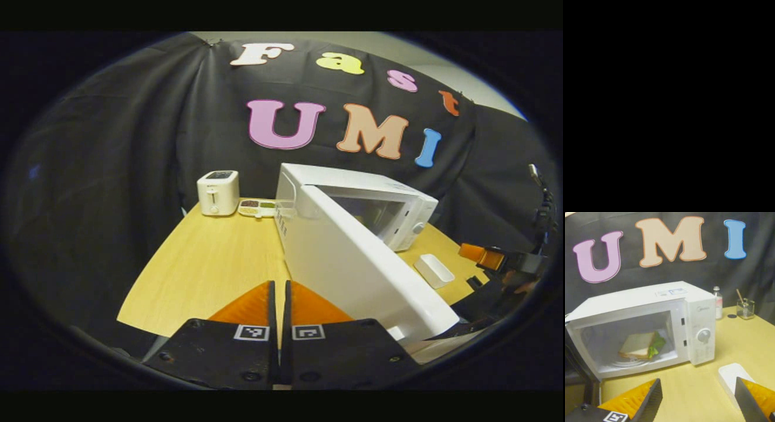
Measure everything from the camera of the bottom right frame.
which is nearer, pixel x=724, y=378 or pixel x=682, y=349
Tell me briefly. Pixel x=724, y=378 is closest.
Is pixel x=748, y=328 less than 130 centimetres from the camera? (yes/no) Yes
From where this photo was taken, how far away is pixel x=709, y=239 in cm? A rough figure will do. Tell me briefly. That's 65 centimetres.
